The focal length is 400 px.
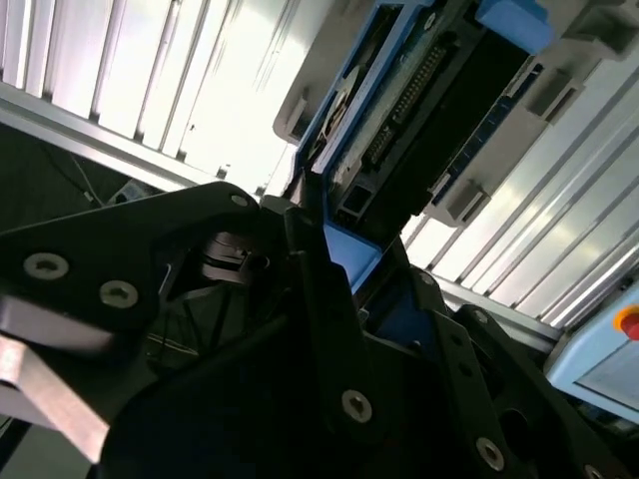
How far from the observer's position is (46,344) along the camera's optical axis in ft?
0.199

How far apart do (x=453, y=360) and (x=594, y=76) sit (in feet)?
1.174

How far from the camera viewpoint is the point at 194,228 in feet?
0.297

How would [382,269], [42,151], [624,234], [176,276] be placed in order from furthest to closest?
[42,151] → [624,234] → [382,269] → [176,276]

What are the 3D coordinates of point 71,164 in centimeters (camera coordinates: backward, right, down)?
(-121.5, -76.2, -22.8)

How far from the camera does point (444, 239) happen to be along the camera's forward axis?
0.414 meters

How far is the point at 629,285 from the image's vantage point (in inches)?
16.31

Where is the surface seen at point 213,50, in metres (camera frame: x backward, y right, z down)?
(-0.321, -0.085, -0.153)

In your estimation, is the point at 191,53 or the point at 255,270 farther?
the point at 191,53

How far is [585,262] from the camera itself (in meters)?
0.428

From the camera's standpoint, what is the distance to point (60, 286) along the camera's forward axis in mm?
61

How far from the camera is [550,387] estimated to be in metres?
0.097

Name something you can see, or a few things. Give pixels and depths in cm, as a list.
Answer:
- disk [418, 100]: 10.3 cm

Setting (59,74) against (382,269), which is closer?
(382,269)

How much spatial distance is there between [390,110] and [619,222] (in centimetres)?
41.3

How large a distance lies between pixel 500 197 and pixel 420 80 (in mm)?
325

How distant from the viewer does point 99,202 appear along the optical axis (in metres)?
1.277

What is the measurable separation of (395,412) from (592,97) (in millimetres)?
379
